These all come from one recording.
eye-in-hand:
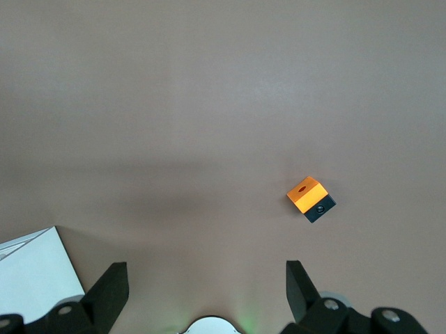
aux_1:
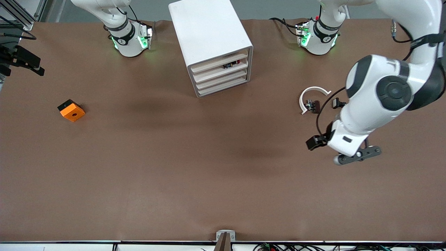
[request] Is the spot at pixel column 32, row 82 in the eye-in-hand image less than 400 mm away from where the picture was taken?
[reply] No.
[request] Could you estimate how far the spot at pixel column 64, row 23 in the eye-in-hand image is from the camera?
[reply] About 588 mm.
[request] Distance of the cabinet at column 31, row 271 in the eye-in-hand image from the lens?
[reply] About 555 mm.
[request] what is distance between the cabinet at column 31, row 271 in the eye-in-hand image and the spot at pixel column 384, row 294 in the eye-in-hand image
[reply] About 858 mm.
